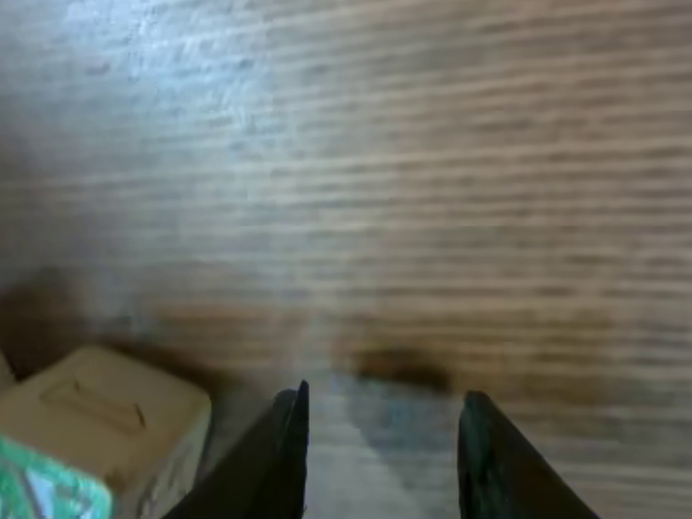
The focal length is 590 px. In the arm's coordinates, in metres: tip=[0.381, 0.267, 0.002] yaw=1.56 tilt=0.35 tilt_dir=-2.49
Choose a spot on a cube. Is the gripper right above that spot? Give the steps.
Cube: pixel (82, 447)
Going straight down, the gripper lands at: (397, 384)
Gap right in the image: about -0.046 m
Gap up in the image: about -0.004 m
Image right, in the arm's axes = (cos(yaw), sin(yaw)) = (cos(1.56), sin(1.56)) = (0.011, 1.000)
Image up, in the arm's axes = (-sin(yaw), cos(yaw)) = (-1.000, 0.011)
Move = gap right * image right + gap up * image up = -0.046 * (0.011, 1.000) + (-0.004) * (-1.000, 0.011) = (0.003, -0.046) m
Target = tip + move = (0.381, 0.267) + (0.003, -0.046) = (0.384, 0.221) m
Length of the move = sqrt(0.003^2 + (-0.046)^2) = 0.046 m
Lined up (within 0.02 m)? 0.046 >= 0.02, so no
